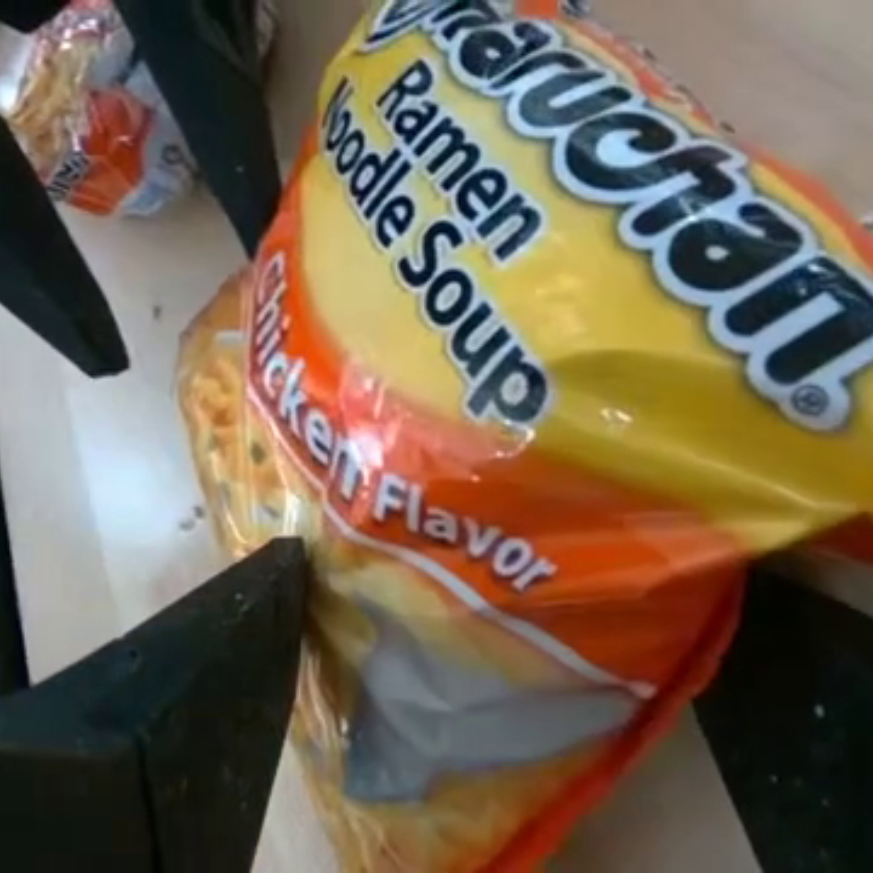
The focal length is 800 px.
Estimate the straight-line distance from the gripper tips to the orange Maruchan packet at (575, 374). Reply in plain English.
Measured from the fingertips, the orange Maruchan packet at (575, 374) is 1.6 in away.

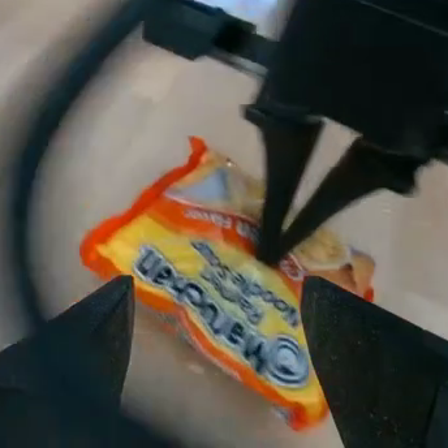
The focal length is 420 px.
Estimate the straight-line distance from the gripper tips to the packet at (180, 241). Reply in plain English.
Measured from the fingertips, the packet at (180, 241) is 4.7 in away.

